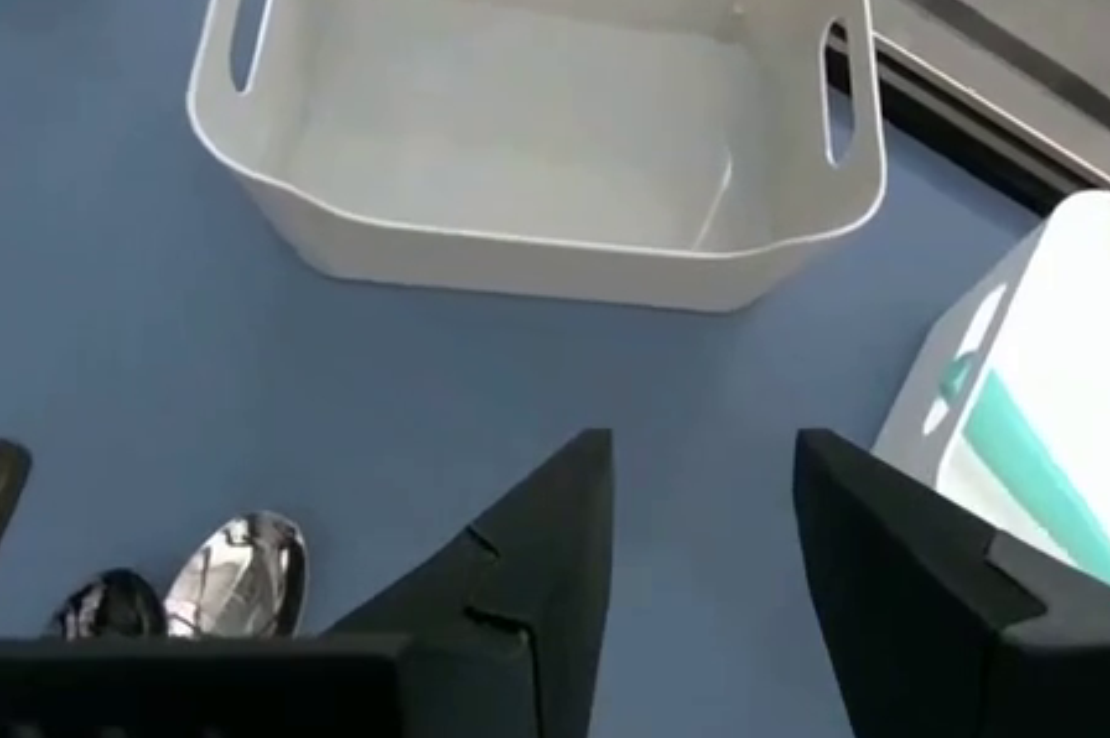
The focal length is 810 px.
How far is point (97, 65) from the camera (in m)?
0.291
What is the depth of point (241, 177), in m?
0.208
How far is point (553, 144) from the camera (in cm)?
31.3
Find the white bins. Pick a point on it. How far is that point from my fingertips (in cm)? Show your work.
Where the fingertips would meet: pixel (730, 473), depth ~ 10.9 cm
White bins: pixel (541, 105), depth ~ 31.7 cm
Ahead = object depth - fingertip depth = 31.7 - 10.9 = 20.8 cm
Right of the fingertips ~ -5.4 cm
Down from the fingertips ~ -10.9 cm
Distance = sqrt(ahead**2 + right**2 + down**2) = sqrt(20.8**2 + (-5.4)**2 + (-10.9)**2) = 24.1 cm
